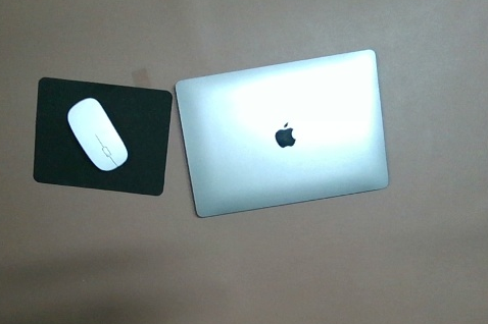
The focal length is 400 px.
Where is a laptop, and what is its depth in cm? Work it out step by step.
Location: (281, 135)
Endpoints: (186, 150), (381, 118)
Span in the image = sqrt((381 - 186)^2 + (150 - 118)^2) = 198 px
Physical span: about 30.2 cm
Depth = focal length * physical span / span in the image = 400 * 30.2 / 198 = 61.0 cm
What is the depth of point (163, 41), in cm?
59.0
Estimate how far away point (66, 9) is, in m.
0.58
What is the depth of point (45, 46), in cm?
59.2
